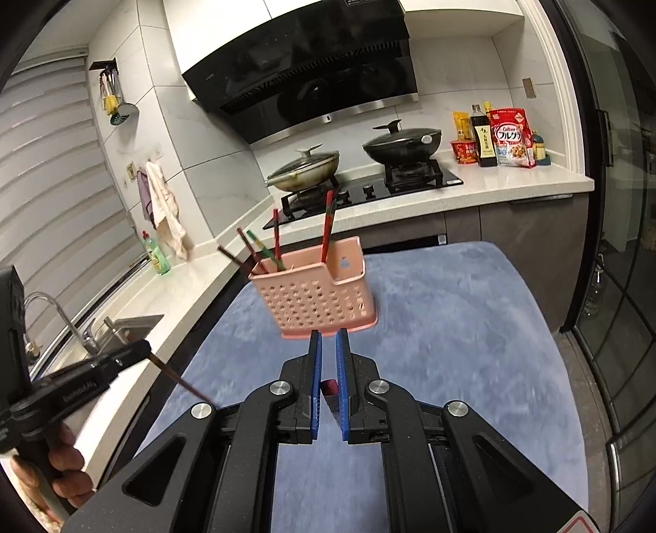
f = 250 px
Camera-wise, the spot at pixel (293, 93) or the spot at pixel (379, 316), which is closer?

The nearer one is the spot at pixel (379, 316).

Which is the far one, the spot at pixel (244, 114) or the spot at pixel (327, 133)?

The spot at pixel (327, 133), by depth.

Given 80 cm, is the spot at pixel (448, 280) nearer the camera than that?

yes

